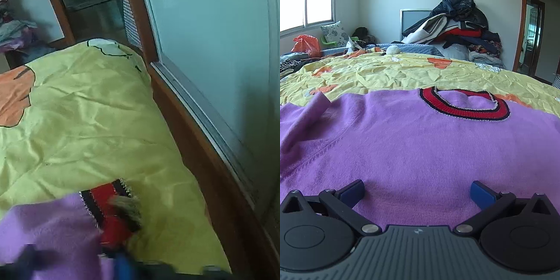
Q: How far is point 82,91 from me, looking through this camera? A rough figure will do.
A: 281 millimeters
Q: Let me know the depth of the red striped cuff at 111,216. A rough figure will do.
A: 156 millimeters
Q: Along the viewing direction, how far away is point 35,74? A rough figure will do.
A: 355 millimeters
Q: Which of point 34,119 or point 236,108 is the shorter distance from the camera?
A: Point 34,119
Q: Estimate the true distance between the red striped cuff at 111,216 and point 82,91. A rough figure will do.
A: 162 millimeters
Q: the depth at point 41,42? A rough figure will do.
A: 1917 millimeters
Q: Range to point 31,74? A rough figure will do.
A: 362 millimeters
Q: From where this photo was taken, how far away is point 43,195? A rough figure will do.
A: 187 millimeters
